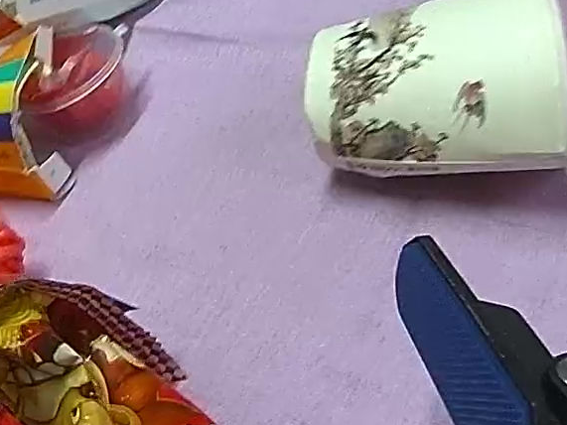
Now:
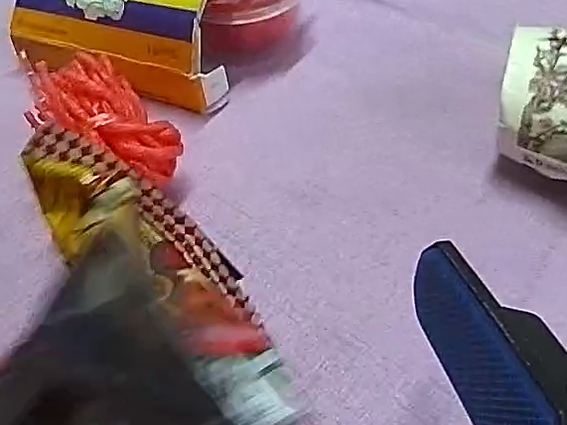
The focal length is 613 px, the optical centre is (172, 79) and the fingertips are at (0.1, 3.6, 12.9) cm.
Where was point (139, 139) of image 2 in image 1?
out of view
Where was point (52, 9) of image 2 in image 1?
out of view
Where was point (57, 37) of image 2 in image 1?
out of view
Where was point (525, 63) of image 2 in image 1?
[325, 69]
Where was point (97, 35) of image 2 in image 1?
out of view
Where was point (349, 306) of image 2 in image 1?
[201, 360]
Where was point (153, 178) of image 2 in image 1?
[3, 277]
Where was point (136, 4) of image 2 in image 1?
out of view
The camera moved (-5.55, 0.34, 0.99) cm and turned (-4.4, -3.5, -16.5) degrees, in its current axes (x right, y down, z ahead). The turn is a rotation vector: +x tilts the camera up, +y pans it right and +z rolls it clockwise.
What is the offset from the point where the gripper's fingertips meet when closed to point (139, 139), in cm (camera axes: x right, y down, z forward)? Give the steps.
In image 1: out of view, so can't triangulate
Depth by eye: about 19.9 cm
Right of the camera = (x - centre x) * depth / focal length = (139 - 172) * 19.9 / 613 = -1.1 cm
Down from the camera = (y - centre y) * depth / focal length = (139 - 79) * 19.9 / 613 = 1.9 cm
From the fingertips = (right, down, depth) - fingertips = (-1.1, 1.9, 19.9) - (0.1, 3.6, 12.9) = (-1.2, -1.7, 7.0) cm
Is that point where the fingertips would close? no
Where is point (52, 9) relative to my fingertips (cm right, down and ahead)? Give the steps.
In image 1: out of view, so can't triangulate
Depth by eye: about 26.8 cm
Right of the camera: about -5.4 cm
Down from the camera: about -3.1 cm
From the fingertips = (right, down, depth) - fingertips = (-5.4, -3.1, 26.8) - (0.1, 3.6, 12.9) = (-5.5, -6.7, 13.9) cm
Is that point where the fingertips would close? no
